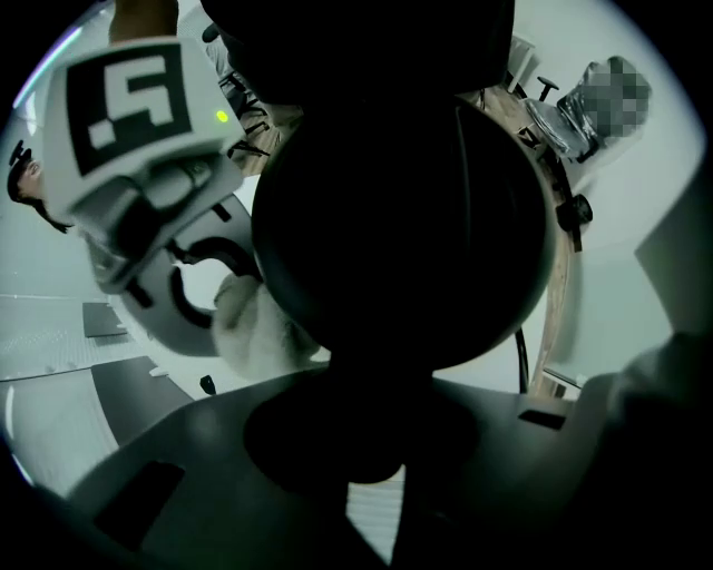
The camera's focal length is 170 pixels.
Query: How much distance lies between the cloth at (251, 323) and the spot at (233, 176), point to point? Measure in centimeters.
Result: about 9.5 cm
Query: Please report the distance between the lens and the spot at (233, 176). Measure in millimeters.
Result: about 84 mm
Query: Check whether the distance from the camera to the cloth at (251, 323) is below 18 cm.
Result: yes
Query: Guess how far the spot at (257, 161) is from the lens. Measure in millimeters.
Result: about 1254 mm
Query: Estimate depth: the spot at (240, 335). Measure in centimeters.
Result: about 7.6 cm
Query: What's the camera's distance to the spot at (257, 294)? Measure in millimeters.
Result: about 85 mm
